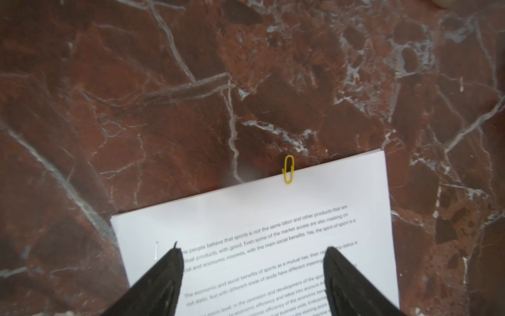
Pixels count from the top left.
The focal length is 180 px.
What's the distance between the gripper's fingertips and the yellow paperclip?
2.8 inches

